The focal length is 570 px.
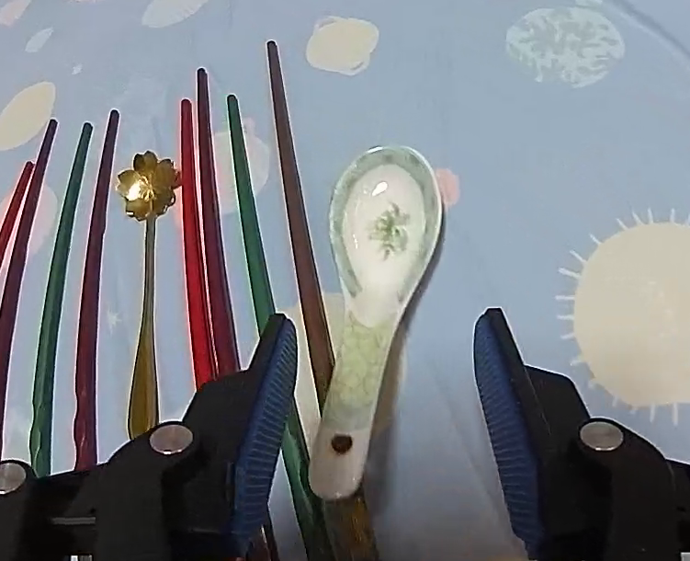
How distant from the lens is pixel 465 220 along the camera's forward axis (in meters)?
0.19

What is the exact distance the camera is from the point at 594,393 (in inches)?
6.04

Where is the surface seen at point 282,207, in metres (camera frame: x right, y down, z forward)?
(-0.023, -0.027, 0.209)

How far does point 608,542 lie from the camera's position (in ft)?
0.20

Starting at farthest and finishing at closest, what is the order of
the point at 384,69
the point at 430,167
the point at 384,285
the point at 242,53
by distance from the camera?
the point at 242,53, the point at 384,69, the point at 430,167, the point at 384,285

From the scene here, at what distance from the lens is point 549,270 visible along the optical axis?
0.567 ft

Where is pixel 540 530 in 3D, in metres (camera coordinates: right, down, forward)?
(0.026, 0.036, 0.072)

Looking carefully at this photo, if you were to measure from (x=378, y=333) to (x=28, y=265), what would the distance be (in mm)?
167

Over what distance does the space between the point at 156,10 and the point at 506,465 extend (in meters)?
0.31

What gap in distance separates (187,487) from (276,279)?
121 millimetres

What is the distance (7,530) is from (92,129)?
236mm

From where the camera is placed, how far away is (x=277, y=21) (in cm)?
26.0

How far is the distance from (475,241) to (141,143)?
157 millimetres

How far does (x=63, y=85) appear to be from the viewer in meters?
0.28

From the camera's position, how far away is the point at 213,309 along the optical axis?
0.20 m

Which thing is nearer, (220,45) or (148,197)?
(148,197)

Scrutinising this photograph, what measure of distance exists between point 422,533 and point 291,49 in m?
0.21

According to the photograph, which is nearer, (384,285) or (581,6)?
(384,285)

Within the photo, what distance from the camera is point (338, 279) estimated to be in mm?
191

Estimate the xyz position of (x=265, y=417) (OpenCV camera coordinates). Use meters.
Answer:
(-0.014, 0.024, 0.098)

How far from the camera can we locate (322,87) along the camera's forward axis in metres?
0.23

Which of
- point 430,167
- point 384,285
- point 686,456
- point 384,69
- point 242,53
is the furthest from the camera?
point 242,53

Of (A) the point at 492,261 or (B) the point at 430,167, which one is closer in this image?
(A) the point at 492,261
